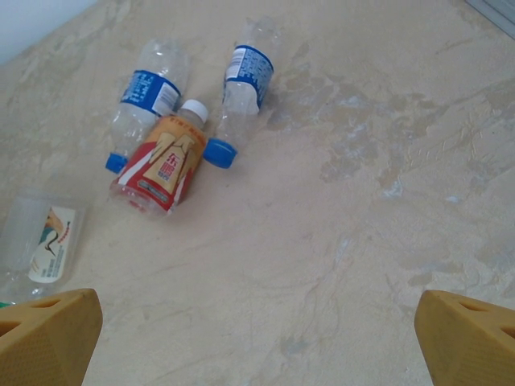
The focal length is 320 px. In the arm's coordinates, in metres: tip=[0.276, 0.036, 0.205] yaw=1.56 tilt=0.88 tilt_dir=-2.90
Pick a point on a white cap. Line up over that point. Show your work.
White cap: pixel (195, 109)
Spot straight below the gripper: (324, 311)
Gap right in the image ≈ -0.118 m
Gap up in the image ≈ 0.203 m
Image right, in the arm's axes = (cos(yaw), sin(yaw)) = (cos(1.56), sin(1.56)) = (0.011, 1.000)
Image up, in the arm's axes = (-sin(yaw), cos(yaw)) = (-1.000, 0.011)
Move = gap right × image right + gap up × image up = -0.118 × (0.011, 1.000) + 0.203 × (-1.000, 0.011) = (-0.204, -0.116) m
New position = tip + move = (0.276, 0.036) + (-0.204, -0.116) = (0.072, -0.080) m
Length of the move = √((-0.204)² + (-0.116)²) = 0.235 m
Lined up already (within 0.02 m)? 0.235 ≥ 0.02, so no
